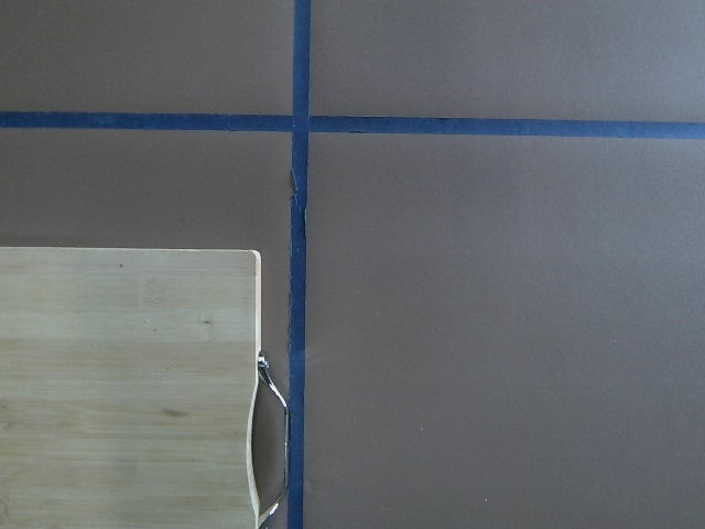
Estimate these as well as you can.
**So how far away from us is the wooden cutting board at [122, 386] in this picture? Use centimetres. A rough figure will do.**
Maybe 31 centimetres.

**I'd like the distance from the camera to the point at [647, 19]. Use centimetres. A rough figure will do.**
The depth is 32 centimetres.

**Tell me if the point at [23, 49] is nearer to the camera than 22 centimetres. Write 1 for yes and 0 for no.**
0

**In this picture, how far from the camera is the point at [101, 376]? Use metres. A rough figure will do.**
0.31 metres.

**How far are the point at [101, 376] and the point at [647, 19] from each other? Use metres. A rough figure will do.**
Somewhere around 0.41 metres.

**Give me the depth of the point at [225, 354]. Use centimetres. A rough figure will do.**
It's 31 centimetres away.

